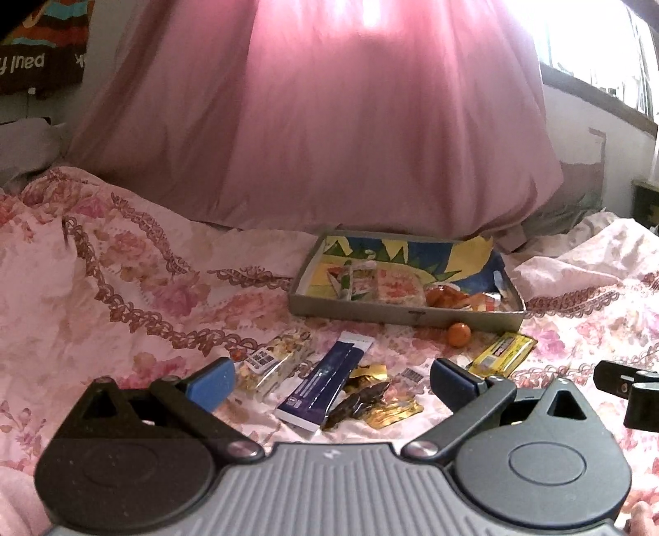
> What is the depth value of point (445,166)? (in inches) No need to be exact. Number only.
25
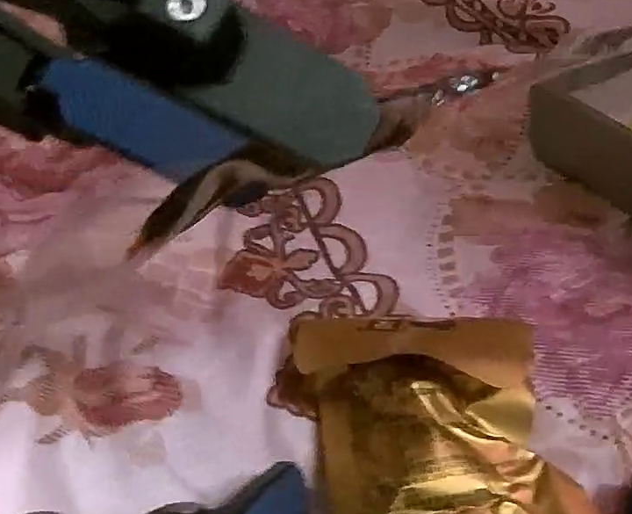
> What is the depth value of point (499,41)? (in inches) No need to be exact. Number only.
13
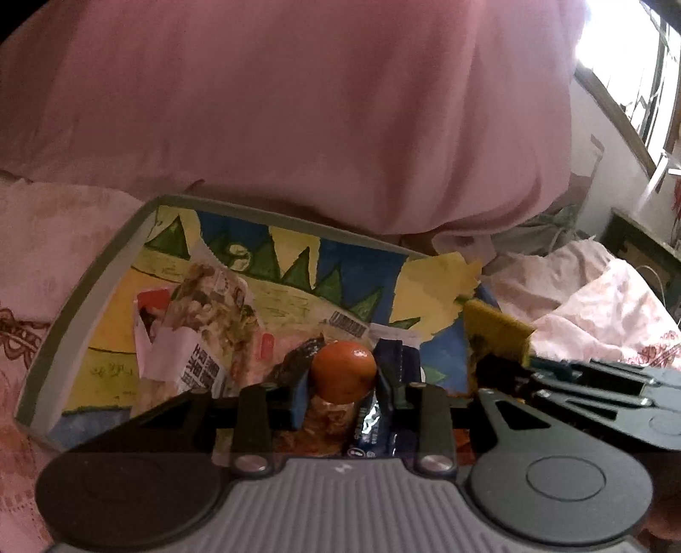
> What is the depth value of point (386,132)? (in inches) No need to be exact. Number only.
15
